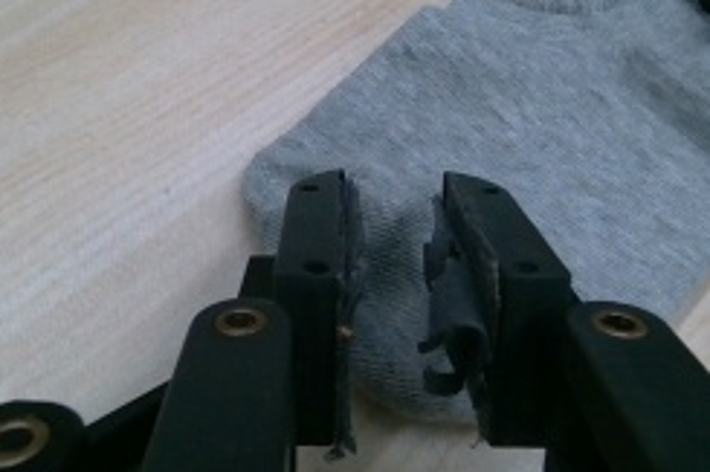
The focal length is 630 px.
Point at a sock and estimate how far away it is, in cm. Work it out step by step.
Position in the image: (598, 123)
Edges: (424, 11), (686, 308)
Apparent span = √((686 − 424)² + (308 − 11)²) = 396 px
Real span ≈ 8.4 cm
Distance = focal length × real span ÷ apparent span = 630 × 8.4 ÷ 396 = 13.4 cm
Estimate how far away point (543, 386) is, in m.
0.07
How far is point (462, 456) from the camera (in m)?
0.10
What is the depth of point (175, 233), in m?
0.12
